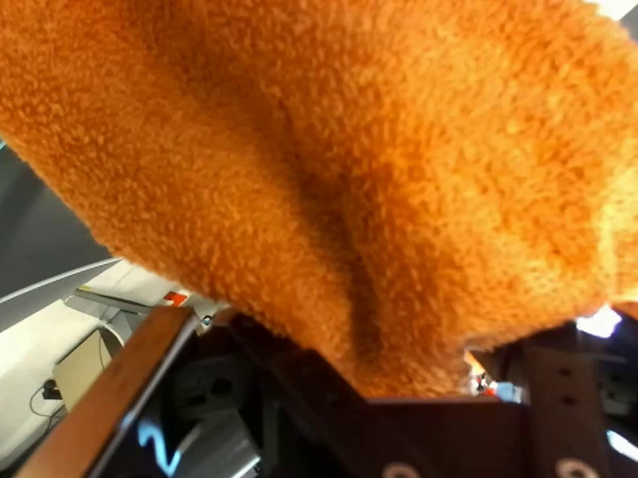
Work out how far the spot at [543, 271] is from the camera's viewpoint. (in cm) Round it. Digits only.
11

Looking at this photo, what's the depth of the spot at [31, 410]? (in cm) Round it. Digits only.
191

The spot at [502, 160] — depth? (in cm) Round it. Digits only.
11

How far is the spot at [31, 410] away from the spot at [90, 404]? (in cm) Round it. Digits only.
224

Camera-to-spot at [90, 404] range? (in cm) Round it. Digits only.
9

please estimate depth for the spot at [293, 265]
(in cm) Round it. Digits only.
12

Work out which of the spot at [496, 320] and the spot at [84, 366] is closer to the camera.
spot at [496, 320]

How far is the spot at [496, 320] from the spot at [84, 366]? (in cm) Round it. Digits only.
193

